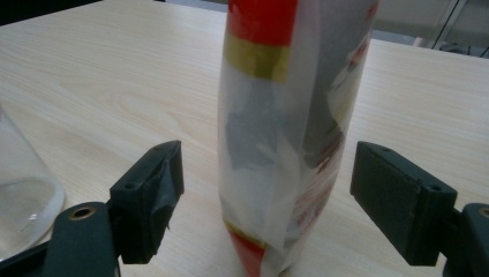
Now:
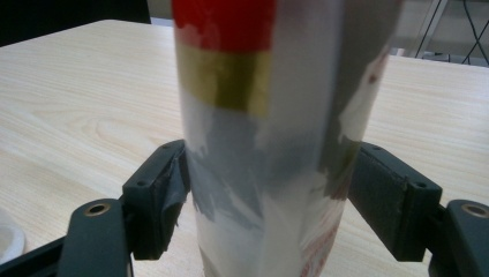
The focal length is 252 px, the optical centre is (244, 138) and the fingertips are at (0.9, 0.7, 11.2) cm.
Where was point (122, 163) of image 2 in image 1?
[144, 133]
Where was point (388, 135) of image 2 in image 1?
[390, 121]
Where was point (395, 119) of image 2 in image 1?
[398, 107]
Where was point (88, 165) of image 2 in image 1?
[113, 134]
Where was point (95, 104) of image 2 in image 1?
[117, 79]
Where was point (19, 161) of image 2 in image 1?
[52, 126]
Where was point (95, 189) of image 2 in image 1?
[120, 155]
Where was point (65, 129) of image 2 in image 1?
[90, 101]
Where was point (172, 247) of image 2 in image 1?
[188, 206]
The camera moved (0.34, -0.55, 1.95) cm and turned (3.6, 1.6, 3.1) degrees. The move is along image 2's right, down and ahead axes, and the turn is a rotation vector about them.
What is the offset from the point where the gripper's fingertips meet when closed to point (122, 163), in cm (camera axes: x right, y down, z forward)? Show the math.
In image 1: (144, 133)
Lens distortion: small
Corrected for the turn = (144, 133) rotated by (-3.6, -1.6, -3.1) degrees = (136, 155)
Shift in x = 136 − 122 = 14 px
Pixels from centre = 136 − 244 = -108 px
Depth = (focal length × move right − pixels from centre × move ahead) ÷ shift = (252 × 0.34 − (-108) × 1.95) ÷ 14 = (85.68 − (-210.6)) ÷ 14 = 296.28 ÷ 14 = 21.2 cm
Right of the camera = (x − centre x) × depth ÷ focal length = (122 − 244) × 21.2 ÷ 252 = -10.3 cm
Down from the camera = (y − centre y) × depth ÷ focal length = (163 − 138) × 21.2 ÷ 252 = 2.1 cm
Offset = (right, down, depth) − fingertips = (-10.3, 2.1, 21.2) − (0.9, 0.7, 11.2) = (-11.2, 1.4, 10.0) cm
Between the fingers? no
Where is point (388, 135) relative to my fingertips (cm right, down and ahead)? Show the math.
In image 1: (390, 121)
Lens distortion: small
Corrected for the turn = (390, 121) rotated by (-3.6, -1.6, -3.1) degrees = (380, 129)
Shift in x = 380 − 388 = -8 px, too small to triangulate
Depth ≈ 23.9 cm
Right of the camera = (x − centre x) × depth ÷ focal length = (388 − 244) × 23.9 ÷ 252 = 13.7 cm
Down from the camera = (y − centre y) × depth ÷ focal length = (135 − 138) × 23.9 ÷ 252 = -0.3 cm
Offset = (right, down, depth) − fingertips = (13.7, -0.3, 23.9) − (0.9, 0.7, 11.2) = (12.8, -1.0, 12.7) cm
Between the fingers? no
